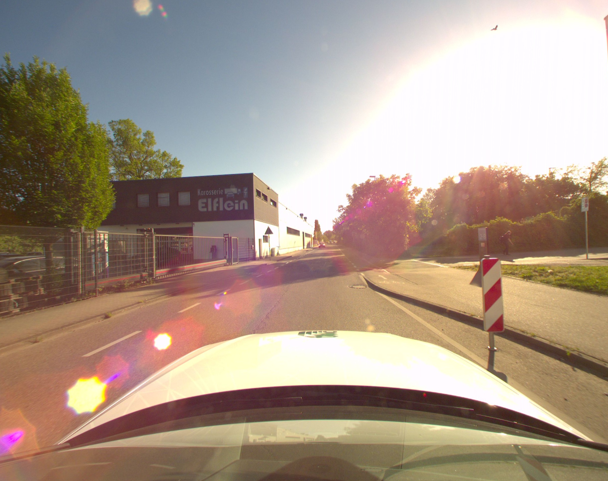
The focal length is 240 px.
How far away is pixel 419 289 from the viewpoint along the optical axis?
7.12m

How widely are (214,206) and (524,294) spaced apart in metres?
23.0

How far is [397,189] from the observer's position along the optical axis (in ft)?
80.2

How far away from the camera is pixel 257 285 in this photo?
9405 mm

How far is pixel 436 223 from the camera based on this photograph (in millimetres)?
62754

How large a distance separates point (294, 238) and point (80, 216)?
38.0 m

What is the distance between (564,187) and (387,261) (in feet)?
113

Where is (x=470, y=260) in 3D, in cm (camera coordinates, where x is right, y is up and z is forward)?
(1102, -133, 1525)

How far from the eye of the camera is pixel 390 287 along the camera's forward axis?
745cm

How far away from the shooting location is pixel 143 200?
2442 centimetres

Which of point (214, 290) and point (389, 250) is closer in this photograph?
point (214, 290)

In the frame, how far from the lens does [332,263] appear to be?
56.2ft

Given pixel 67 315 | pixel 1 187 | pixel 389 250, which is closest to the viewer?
pixel 67 315

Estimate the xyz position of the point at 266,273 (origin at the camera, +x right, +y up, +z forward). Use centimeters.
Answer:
(-211, -183, 1375)

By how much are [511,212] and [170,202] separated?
4875cm

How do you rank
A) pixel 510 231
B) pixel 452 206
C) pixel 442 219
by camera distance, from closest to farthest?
pixel 510 231 → pixel 452 206 → pixel 442 219

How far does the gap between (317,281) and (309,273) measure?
2.62 metres

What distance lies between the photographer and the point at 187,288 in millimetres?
9034

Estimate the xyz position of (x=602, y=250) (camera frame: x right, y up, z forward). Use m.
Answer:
(20.75, -0.68, 15.65)

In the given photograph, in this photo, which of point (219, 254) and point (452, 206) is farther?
point (452, 206)

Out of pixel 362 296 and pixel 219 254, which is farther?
pixel 219 254

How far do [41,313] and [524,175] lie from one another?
6203 cm

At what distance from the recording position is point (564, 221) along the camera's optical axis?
63.7 ft
